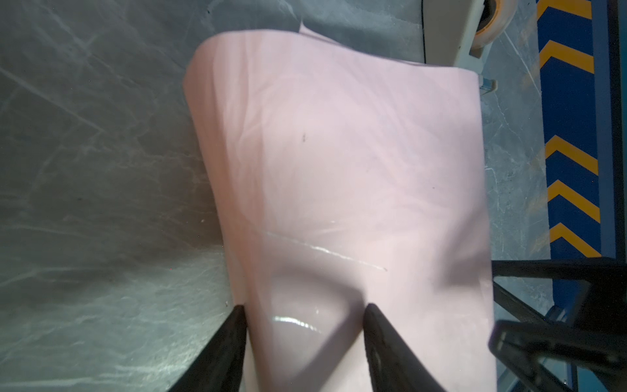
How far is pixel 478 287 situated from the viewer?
12.7 cm

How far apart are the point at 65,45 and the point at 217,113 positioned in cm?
10.5

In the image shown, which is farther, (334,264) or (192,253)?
(192,253)

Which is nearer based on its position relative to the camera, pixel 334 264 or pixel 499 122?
pixel 334 264

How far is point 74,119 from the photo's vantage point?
108 millimetres

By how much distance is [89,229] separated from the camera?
11.1cm

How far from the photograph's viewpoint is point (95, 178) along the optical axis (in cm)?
11.1

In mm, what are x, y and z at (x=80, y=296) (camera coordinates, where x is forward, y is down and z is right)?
(109, 48, -112)

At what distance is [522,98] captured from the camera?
1.161ft

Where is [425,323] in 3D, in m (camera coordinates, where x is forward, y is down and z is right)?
(0.112, 0.063, 0.061)

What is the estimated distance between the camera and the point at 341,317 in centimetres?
8.6

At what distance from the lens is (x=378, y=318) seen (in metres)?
0.082

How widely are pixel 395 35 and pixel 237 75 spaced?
211mm

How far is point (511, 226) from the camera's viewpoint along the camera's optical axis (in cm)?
33.9

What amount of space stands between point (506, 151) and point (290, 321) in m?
0.411

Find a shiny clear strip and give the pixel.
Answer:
[326, 252]

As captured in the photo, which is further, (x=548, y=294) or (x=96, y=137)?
(x=548, y=294)

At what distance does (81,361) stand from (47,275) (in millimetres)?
44
